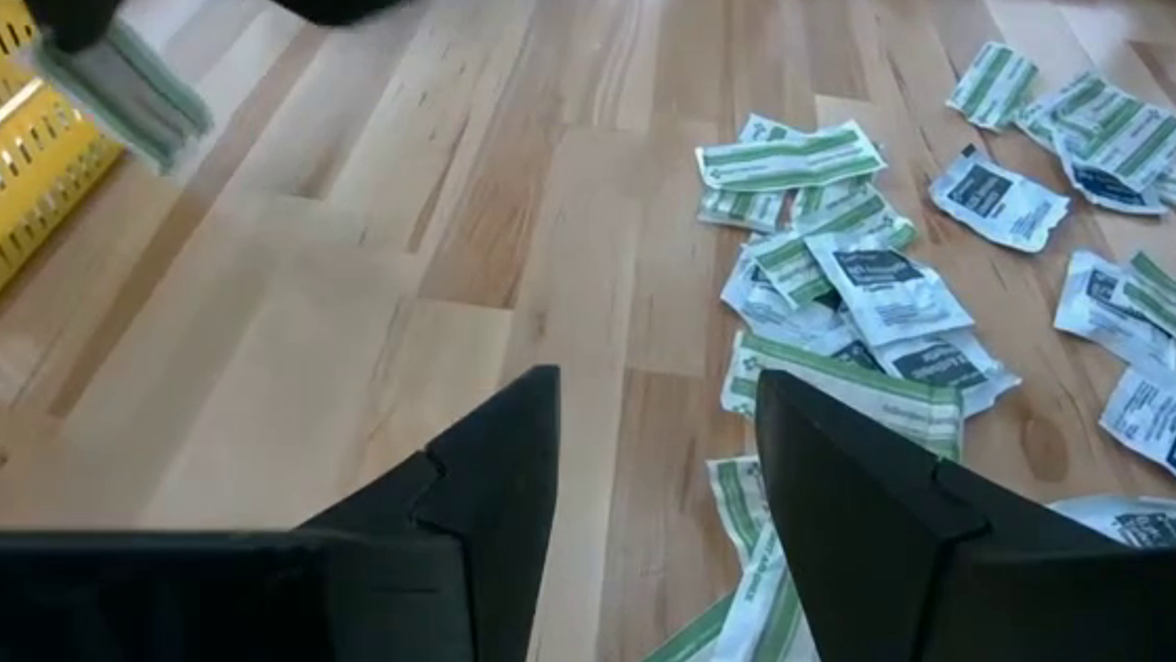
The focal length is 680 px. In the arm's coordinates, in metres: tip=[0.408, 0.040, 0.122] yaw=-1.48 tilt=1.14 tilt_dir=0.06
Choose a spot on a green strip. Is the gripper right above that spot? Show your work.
Green strip: at (702, 633)
Spot straight below the gripper: (611, 647)
Error right in the image: about 0.026 m
Error up in the image: about 0.005 m
Image right, in the arm's axes = (cos(yaw), sin(yaw)) = (cos(-1.48), sin(-1.48)) = (0.091, -0.996)
Image up, in the arm's axes = (-sin(yaw), cos(yaw)) = (0.996, 0.091)
Move = error right * image right + error up * image up = 0.026 * (0.091, -0.996) + 0.005 * (0.996, 0.091) = (0.007, -0.025) m
Goal = tip + move = (0.408, 0.040) + (0.007, -0.025) = (0.415, 0.015) m
Length of the move = sqrt(0.007^2 + (-0.025)^2) = 0.026 m
Lined up (within 0.02 m)? 0.026 >= 0.02, so no
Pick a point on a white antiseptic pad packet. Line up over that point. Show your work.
White antiseptic pad packet: at (1002, 202)
Spot straight below the gripper: (611, 647)
Error right in the image: about 0.187 m
Error up in the image: about 0.197 m
Image right, in the arm's axes = (cos(yaw), sin(yaw)) = (cos(-1.48), sin(-1.48)) = (0.091, -0.996)
Image up, in the arm's axes = (-sin(yaw), cos(yaw)) = (0.996, 0.091)
Move = error right * image right + error up * image up = 0.187 * (0.091, -0.996) + 0.197 * (0.996, 0.091) = (0.213, -0.168) m
Goal = tip + move = (0.408, 0.040) + (0.213, -0.168) = (0.621, -0.128) m
Length of the move = sqrt(0.213^2 + (-0.168)^2) = 0.271 m
Lined up already (within 0.02 m)? 0.271 >= 0.02, so no
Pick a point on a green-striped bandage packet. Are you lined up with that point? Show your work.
Green-striped bandage packet: at (992, 89)
Spot straight below the gripper: (611, 647)
Error right in the image: about 0.218 m
Error up in the image: about 0.295 m
Image right, in the arm's axes = (cos(yaw), sin(yaw)) = (cos(-1.48), sin(-1.48)) = (0.091, -0.996)
Image up, in the arm's axes = (-sin(yaw), cos(yaw)) = (0.996, 0.091)
Move = error right * image right + error up * image up = 0.218 * (0.091, -0.996) + 0.295 * (0.996, 0.091) = (0.314, -0.190) m
Goal = tip + move = (0.408, 0.040) + (0.314, -0.190) = (0.722, -0.150) m
Length of the move = sqrt(0.314^2 + (-0.190)^2) = 0.367 m
Lined up (within 0.02 m)? 0.367 >= 0.02, so no
